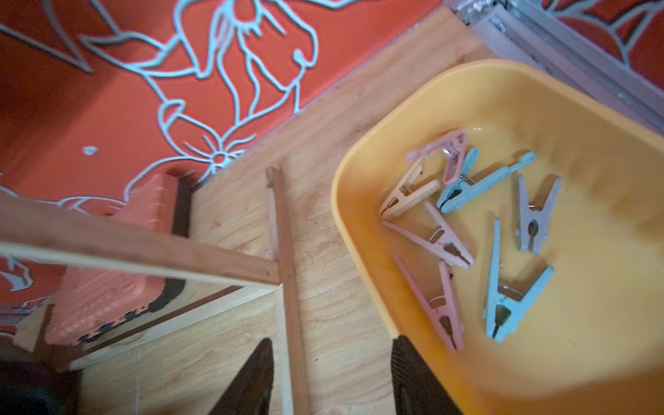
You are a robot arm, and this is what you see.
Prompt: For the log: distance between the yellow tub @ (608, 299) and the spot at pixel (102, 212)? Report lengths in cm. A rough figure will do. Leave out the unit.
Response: 68

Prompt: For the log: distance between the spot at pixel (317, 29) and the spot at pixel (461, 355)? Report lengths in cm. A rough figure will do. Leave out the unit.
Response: 36

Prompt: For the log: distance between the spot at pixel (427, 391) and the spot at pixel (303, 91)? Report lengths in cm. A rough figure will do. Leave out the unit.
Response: 39

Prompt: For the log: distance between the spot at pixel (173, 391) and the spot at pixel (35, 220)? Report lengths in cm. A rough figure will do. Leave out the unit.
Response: 29

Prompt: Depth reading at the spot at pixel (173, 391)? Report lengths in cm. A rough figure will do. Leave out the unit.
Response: 31

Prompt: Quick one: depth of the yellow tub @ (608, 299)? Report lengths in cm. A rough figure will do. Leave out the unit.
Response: 16

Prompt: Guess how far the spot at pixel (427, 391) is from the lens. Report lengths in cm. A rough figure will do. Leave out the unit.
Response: 7

